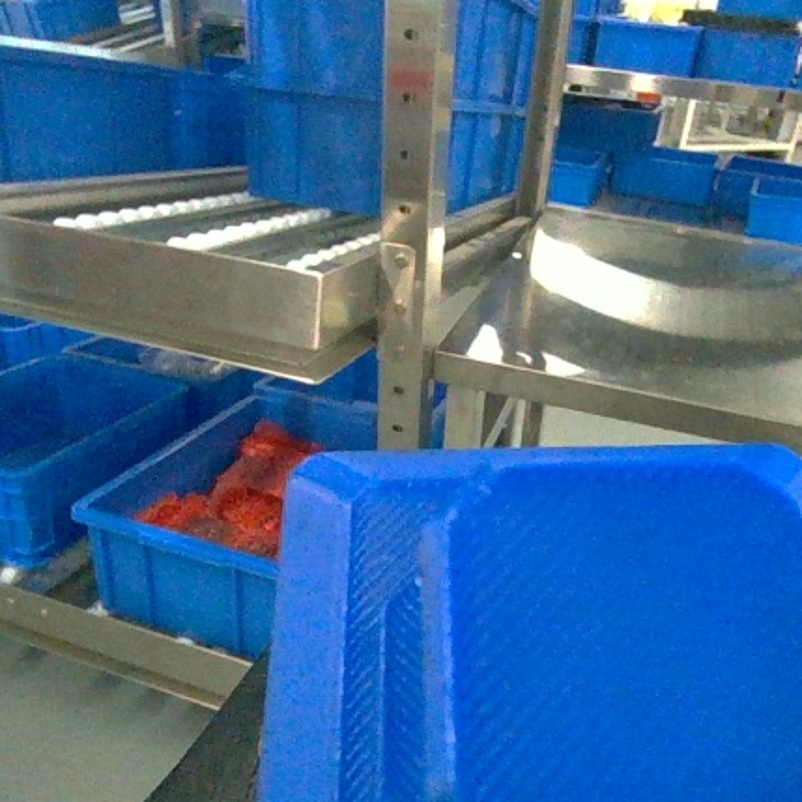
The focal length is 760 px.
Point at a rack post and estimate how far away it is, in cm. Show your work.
Position in the image: (408, 215)
Edge pixels: (381, 218), (443, 220)
Span in the image = √((443 - 381)² + (220 - 218)²) = 62 px
True span ≈ 6.0 cm
Distance from the camera = focal length · true span / span in the image = 760 · 6.0 / 62 = 73.5 cm
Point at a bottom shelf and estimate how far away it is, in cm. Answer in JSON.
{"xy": [40, 614], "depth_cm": 107.0}
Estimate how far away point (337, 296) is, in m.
0.696
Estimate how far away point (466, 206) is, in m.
1.188
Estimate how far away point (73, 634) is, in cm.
106.7
